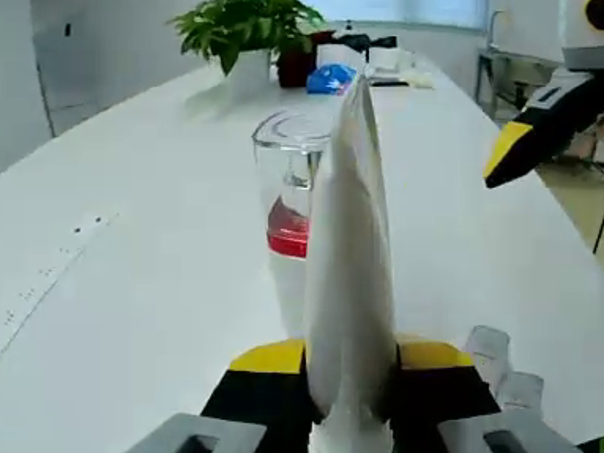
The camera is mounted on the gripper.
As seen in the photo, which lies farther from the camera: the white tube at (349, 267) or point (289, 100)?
point (289, 100)
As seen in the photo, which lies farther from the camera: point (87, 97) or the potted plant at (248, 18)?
point (87, 97)
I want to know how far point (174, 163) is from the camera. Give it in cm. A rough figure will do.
51 centimetres
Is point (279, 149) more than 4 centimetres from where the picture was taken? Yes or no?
yes
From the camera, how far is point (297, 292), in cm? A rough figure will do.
14 centimetres
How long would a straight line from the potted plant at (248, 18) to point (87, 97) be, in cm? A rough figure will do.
250 centimetres
